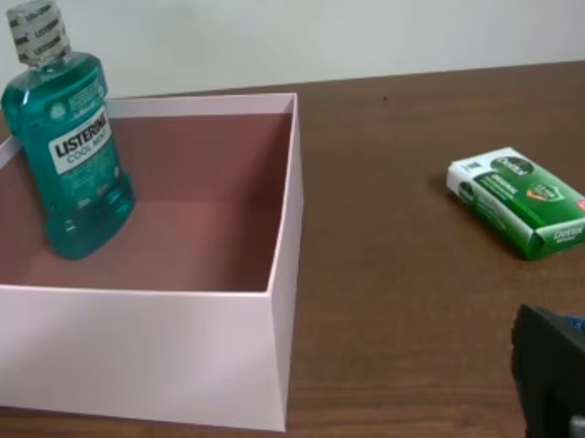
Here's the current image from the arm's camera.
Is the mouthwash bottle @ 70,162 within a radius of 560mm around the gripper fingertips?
yes
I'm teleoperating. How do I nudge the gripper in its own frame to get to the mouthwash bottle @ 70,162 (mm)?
left 104mm / down 89mm / forward 248mm
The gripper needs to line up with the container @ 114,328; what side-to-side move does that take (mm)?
left 49mm
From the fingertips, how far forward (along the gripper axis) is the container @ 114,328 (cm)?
10.8cm
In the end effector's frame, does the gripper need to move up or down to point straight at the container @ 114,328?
down
